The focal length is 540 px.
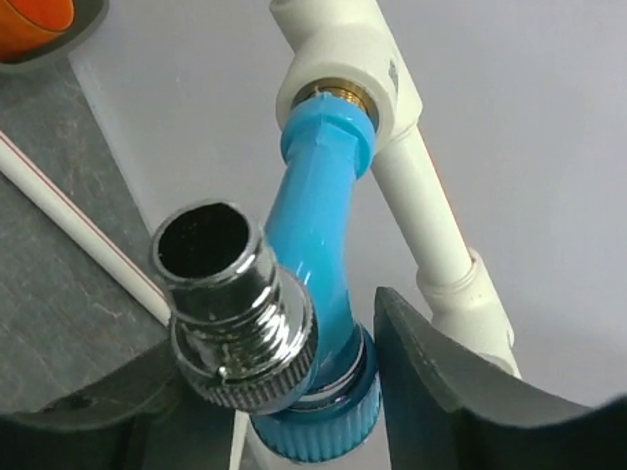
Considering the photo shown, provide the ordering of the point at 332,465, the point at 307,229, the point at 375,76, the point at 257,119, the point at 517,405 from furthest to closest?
the point at 332,465 → the point at 257,119 → the point at 375,76 → the point at 307,229 → the point at 517,405

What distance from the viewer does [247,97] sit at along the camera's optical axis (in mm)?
606

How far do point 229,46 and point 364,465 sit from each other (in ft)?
1.85

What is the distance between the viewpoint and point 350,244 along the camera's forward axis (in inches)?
25.02

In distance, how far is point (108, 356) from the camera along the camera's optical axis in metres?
0.55

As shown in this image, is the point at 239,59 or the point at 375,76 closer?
the point at 375,76

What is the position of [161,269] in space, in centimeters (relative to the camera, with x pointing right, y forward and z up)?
(-1.9, 6.9, -0.4)

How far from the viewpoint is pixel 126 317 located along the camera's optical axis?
1.916 feet

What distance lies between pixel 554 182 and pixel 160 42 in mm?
459

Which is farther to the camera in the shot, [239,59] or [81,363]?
[239,59]

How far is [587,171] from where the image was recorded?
21.07 inches

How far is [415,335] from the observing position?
0.356ft

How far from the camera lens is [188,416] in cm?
7.1

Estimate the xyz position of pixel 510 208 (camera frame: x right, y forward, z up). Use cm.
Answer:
(21.0, 57.1, 2.8)

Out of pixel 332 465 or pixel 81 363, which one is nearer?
pixel 81 363

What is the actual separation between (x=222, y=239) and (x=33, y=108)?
0.56m

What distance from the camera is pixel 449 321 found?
0.26 metres

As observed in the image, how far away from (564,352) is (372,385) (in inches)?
22.93

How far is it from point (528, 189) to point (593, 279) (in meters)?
0.12

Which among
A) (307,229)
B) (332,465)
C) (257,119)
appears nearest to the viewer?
(307,229)

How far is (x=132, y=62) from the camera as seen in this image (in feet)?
2.06

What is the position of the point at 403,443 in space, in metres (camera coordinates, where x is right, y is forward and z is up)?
(0.012, 0.072, -0.028)

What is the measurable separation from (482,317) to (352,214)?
1.218 ft
